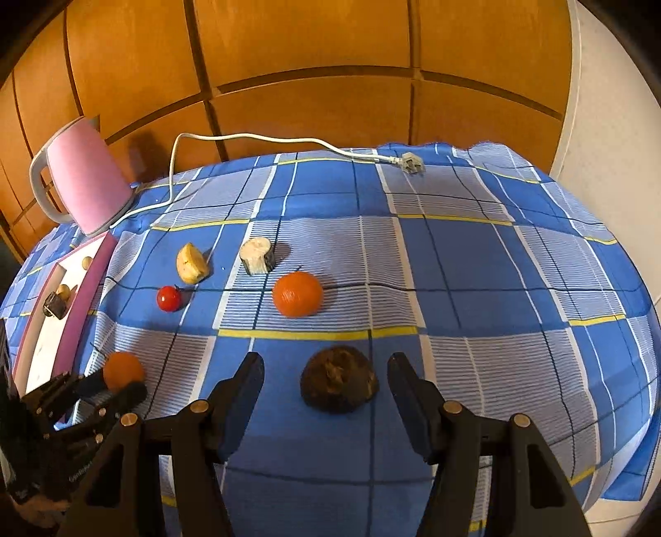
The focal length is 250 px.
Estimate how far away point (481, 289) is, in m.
0.206
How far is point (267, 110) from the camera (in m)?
0.375
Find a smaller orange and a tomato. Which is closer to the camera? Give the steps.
Smaller orange: at (297, 291), depth ≈ 18.4 cm
Tomato: at (168, 299), depth ≈ 20.6 cm
Comparison: 18.4 < 20.6
Closer to the camera: smaller orange
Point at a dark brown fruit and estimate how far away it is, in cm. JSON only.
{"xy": [338, 379], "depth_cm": 14.5}
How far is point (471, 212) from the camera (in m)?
0.277
